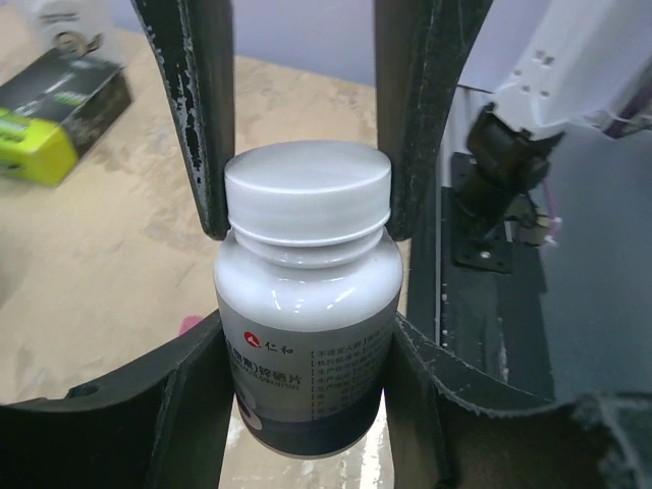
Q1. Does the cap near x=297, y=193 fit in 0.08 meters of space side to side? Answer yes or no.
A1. yes

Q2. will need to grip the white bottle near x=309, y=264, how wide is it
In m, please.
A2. 0.044 meters

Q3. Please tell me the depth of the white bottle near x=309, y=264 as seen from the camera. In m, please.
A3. 0.084 meters

